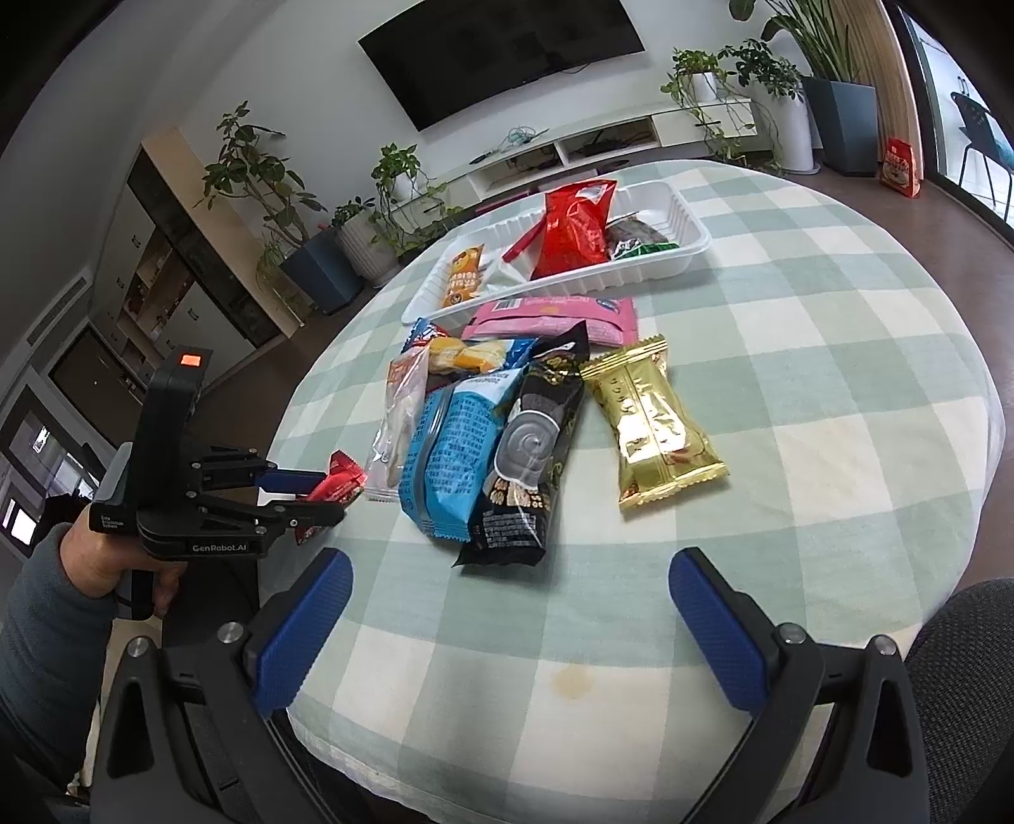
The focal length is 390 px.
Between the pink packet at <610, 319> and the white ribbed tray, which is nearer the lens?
pink packet
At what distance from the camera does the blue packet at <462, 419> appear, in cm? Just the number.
19.2
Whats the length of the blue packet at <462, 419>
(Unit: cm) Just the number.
8.7
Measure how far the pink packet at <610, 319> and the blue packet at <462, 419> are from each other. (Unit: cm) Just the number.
12.0
